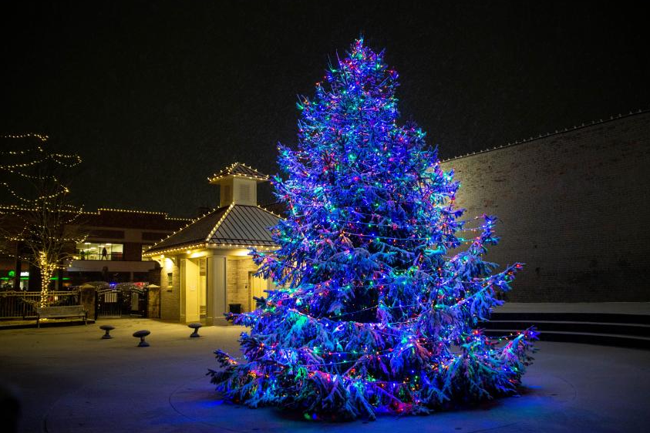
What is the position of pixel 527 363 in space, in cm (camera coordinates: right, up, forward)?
(294, -214, 725)

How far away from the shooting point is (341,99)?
7517 millimetres

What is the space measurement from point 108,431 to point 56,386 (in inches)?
142

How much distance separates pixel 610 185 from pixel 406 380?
48.1ft

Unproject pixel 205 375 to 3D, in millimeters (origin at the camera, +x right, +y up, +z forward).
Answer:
(-2245, -2993, 9439)

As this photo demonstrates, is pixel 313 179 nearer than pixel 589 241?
Yes

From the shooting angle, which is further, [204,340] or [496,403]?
[204,340]

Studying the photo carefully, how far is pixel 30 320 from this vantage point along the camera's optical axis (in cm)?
2347

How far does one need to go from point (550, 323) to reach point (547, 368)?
5169 millimetres

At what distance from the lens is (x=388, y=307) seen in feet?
22.5

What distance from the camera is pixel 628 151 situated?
56.8 ft

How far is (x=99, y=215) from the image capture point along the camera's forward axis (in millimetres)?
60652

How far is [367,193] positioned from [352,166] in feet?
1.66

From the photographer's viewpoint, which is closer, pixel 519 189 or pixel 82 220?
pixel 519 189

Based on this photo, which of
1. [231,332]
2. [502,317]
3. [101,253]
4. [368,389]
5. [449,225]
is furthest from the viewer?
[101,253]

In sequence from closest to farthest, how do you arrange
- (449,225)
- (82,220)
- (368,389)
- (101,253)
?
(368,389)
(449,225)
(82,220)
(101,253)

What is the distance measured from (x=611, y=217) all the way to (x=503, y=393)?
13.2m

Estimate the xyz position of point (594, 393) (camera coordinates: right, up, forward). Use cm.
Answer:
(384, -253, 709)

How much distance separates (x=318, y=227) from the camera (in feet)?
23.9

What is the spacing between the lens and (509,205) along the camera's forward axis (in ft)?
69.0

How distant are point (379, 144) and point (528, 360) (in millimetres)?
4060

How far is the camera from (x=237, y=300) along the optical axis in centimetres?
2195

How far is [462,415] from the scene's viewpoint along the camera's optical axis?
6.26 m
